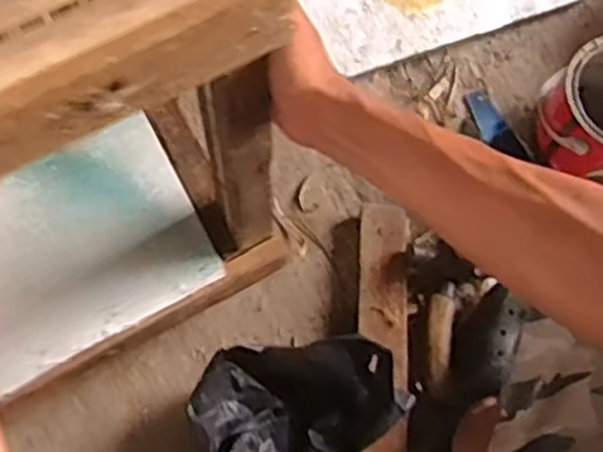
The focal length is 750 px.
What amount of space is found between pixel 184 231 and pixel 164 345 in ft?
0.559

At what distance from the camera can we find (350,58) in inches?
38.59

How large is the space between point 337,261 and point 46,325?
350 millimetres

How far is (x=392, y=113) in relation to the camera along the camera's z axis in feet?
1.513

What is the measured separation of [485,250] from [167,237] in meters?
0.428

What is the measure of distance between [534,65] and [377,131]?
2.114 feet

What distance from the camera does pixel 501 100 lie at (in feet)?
3.304

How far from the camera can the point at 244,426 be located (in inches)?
32.01

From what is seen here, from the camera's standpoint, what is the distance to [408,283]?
0.899 m

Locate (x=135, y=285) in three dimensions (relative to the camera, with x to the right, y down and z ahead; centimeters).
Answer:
(-16.9, 5.8, 77.2)

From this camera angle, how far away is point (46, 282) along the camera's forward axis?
76.6cm

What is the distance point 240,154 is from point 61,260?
282 millimetres

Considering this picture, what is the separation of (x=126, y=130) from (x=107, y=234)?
0.126 m

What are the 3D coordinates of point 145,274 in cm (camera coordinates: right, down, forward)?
(-16.0, 4.7, 77.6)

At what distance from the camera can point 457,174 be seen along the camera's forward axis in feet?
1.438

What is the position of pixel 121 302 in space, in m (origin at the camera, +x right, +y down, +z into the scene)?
(-0.182, 0.074, 0.766)

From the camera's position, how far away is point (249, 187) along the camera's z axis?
2.098 ft

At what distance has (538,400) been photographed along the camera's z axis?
0.498m
